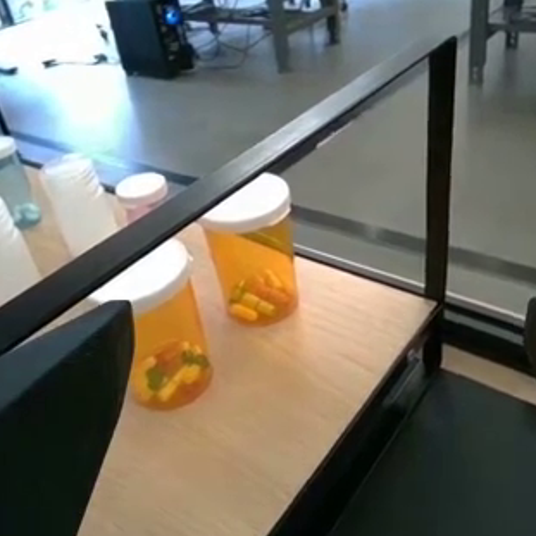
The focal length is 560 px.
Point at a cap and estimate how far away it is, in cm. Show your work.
Position in the image: (255, 205)
Edge pixels: (222, 230), (286, 187)
Size in the image = √((286 - 222)² + (230 - 187)²) = 77 px
Real size ≈ 3.7 cm
Distance from the camera = focal length · real size / size in the image = 560 · 3.7 / 77 = 26.9 cm
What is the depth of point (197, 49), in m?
3.993
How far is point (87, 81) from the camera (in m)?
3.695
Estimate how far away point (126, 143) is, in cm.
280.2
